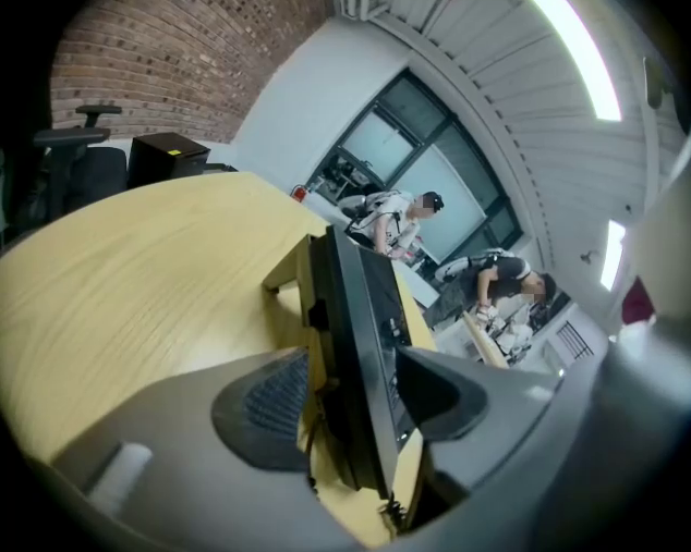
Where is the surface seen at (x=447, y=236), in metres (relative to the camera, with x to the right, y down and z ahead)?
(1.677, -0.640, 2.400)

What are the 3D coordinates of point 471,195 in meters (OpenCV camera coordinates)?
(1.962, -1.248, 2.016)

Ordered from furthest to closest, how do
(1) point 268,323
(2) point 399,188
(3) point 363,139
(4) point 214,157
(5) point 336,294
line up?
(2) point 399,188 → (3) point 363,139 → (4) point 214,157 → (1) point 268,323 → (5) point 336,294

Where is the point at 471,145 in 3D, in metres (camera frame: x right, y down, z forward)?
(1.818, -1.882, 1.609)

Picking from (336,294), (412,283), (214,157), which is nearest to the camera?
(336,294)

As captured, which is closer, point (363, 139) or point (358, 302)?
point (358, 302)

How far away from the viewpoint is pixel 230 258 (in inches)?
6.19

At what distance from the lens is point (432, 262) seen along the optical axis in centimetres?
270.9

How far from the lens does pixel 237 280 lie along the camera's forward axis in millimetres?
146

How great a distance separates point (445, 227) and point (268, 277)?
283.0cm

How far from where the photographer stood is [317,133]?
145.9 centimetres

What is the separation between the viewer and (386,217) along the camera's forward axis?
1.173 m

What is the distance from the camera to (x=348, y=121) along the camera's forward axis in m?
1.415

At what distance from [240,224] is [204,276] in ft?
0.374

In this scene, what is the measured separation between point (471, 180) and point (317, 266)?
9.917ft

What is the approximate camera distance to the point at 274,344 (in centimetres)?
12.9

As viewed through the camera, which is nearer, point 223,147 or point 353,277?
point 353,277

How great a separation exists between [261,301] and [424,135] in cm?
268.1

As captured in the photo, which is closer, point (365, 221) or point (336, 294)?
point (336, 294)

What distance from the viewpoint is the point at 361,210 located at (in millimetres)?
1549

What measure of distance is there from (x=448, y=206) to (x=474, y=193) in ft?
1.793

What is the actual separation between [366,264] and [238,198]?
26.8cm

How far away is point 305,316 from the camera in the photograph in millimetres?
110
